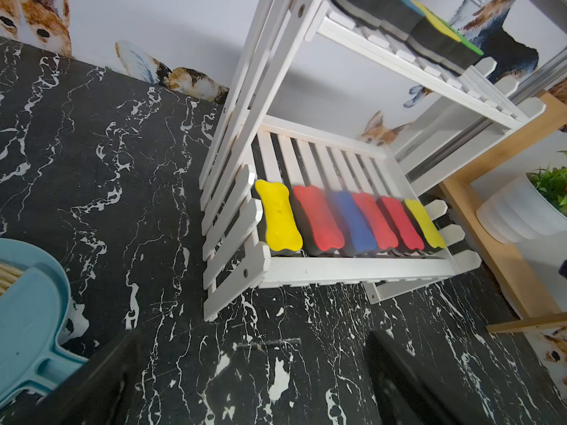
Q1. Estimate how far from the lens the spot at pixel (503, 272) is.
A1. I'd say 0.548 meters.

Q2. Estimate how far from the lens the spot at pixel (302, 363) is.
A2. I'd say 0.315 meters.

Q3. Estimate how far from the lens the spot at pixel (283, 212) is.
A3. I'd say 0.225 meters.

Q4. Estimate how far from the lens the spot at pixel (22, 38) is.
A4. I'd say 0.352 meters.

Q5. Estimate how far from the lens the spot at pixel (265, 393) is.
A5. I'd say 0.276 meters.

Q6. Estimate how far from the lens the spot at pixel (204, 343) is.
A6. I'd say 0.268 meters.

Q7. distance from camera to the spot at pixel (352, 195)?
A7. The depth is 0.295 meters.

